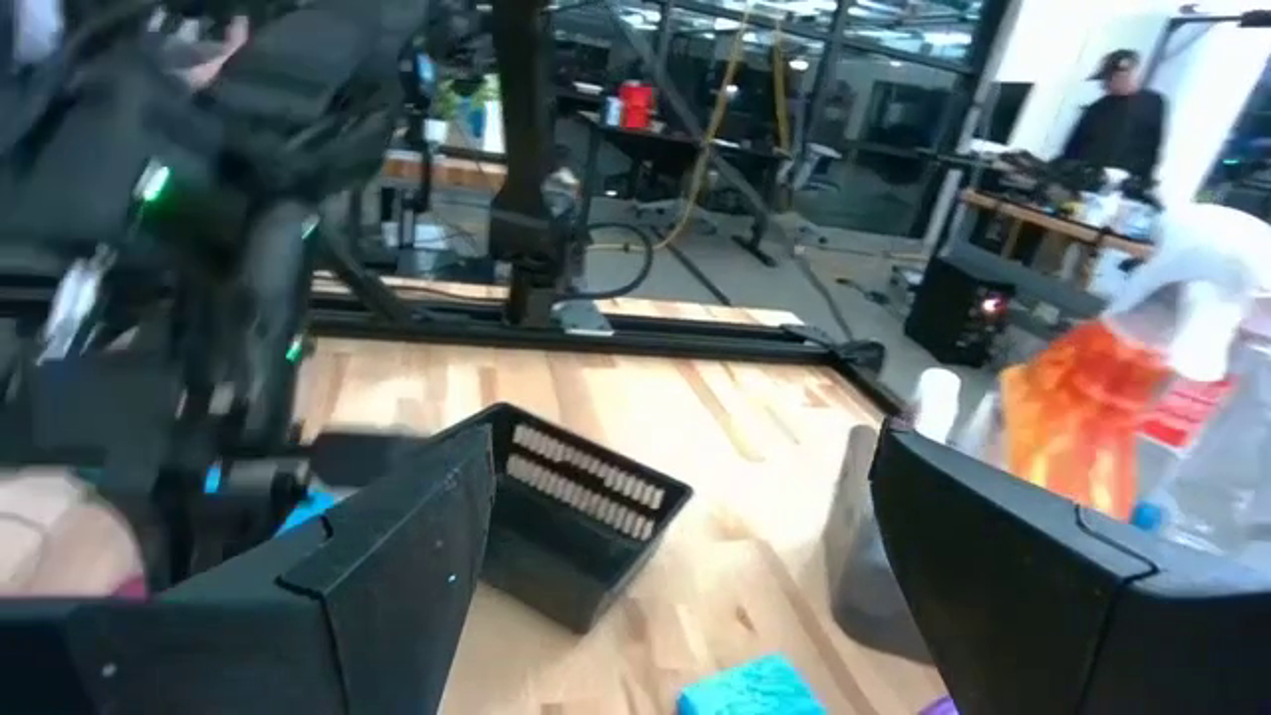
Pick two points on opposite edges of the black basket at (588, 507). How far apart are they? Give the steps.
True span ~ 10.8 cm
Opposite edges: (496, 587), (579, 438)
Span in the image = sqrt((579 - 496)**2 + (587 - 438)**2) = 171 px
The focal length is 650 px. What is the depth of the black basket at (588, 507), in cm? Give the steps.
Distance = focal length * true span / span in the image = 650 * 10.8 / 171 = 41.1 cm
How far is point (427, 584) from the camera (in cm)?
7.9
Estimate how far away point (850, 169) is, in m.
4.83
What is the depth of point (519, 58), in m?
0.51
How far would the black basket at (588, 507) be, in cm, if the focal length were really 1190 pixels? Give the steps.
Distance = focal length * true span / span in the image = 1190 * 10.8 / 171 = 75.2 cm
